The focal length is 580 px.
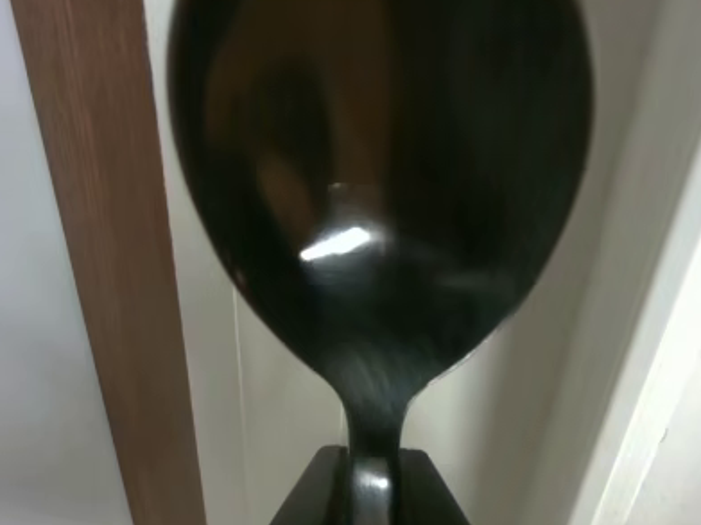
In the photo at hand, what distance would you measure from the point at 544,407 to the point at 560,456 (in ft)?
0.058

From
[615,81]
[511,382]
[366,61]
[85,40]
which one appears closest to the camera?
[366,61]

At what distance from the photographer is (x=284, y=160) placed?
8.4 cm

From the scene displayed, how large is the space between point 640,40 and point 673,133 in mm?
22

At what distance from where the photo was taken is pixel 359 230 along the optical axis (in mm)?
84

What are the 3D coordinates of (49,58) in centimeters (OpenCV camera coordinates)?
(-11.8, -8.0, 22.9)

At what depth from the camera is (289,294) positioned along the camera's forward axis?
3.33 inches

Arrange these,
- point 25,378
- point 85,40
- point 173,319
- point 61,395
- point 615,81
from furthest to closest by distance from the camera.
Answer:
1. point 61,395
2. point 25,378
3. point 173,319
4. point 85,40
5. point 615,81

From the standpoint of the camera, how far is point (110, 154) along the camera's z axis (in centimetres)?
23.5

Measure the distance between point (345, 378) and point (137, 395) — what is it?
24.7 cm

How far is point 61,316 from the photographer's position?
28.7 cm

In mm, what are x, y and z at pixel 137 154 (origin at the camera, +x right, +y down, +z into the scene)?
(-82, -42, 227)

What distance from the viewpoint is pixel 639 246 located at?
0.144 meters

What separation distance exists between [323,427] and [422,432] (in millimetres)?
39

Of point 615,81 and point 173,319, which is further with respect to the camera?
point 173,319

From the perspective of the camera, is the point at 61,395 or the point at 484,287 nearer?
the point at 484,287

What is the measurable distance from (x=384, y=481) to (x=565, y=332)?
96 mm

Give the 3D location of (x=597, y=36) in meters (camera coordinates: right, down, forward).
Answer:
(0.056, -0.051, 0.130)

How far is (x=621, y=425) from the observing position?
168 millimetres

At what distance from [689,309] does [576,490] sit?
0.226ft

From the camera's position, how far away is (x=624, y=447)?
17.9cm

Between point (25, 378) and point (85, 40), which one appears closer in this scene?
point (85, 40)

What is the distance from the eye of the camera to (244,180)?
8.4 centimetres
